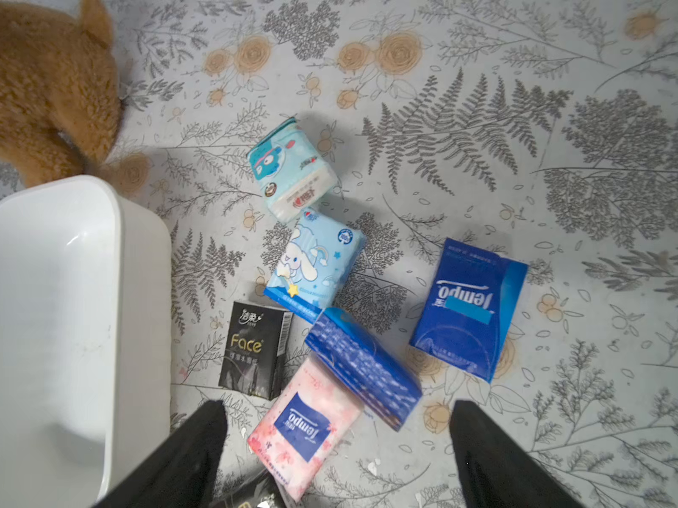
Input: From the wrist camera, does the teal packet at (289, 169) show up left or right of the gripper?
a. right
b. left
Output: b
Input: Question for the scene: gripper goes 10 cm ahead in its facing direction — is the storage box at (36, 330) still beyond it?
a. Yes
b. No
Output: a
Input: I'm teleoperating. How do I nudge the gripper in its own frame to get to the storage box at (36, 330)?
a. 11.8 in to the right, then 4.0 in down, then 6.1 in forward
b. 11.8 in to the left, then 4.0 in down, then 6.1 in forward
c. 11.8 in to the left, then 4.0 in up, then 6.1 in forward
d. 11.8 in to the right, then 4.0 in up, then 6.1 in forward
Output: b
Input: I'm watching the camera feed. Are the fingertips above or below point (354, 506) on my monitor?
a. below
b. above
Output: b
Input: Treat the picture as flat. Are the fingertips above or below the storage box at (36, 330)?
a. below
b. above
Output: a
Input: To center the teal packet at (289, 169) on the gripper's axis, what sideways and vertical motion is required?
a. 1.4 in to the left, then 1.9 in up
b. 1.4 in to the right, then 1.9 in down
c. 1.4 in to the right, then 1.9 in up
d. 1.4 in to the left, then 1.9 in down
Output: a
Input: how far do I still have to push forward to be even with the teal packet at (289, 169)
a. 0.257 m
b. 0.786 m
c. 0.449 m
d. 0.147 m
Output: d
